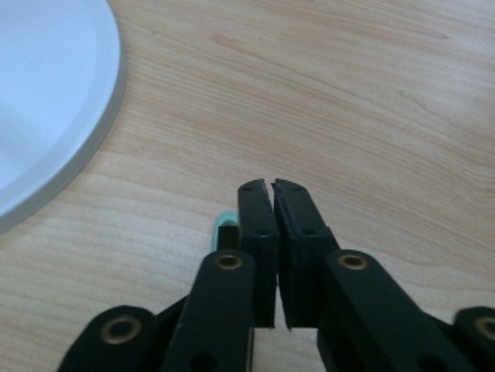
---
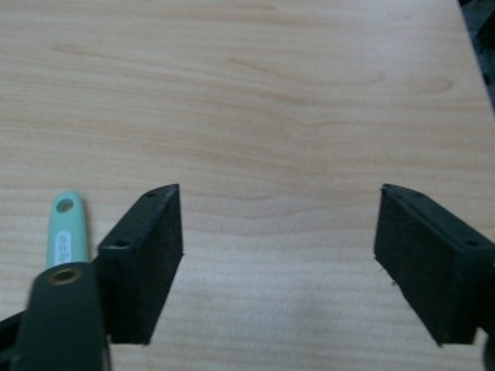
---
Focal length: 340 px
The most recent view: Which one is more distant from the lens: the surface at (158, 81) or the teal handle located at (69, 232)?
The surface at (158, 81).
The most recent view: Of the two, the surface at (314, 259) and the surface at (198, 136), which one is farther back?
The surface at (198, 136) is further away.
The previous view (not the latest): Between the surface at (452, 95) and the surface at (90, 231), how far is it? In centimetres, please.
roughly 21.3 cm
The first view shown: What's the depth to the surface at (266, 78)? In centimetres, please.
About 19.6 cm from the camera.
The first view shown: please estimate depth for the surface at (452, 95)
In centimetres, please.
Around 20.0 cm.
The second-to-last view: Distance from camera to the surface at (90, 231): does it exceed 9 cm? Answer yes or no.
Yes
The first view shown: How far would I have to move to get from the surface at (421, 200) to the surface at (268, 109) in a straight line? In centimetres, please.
I get 9.3 cm.
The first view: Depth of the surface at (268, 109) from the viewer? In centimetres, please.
I'd say 18.7 cm.
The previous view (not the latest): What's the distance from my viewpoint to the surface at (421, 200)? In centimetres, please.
17.1 cm, roughly.
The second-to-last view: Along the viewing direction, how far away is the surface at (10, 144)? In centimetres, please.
It's roughly 15.7 cm from the lens.
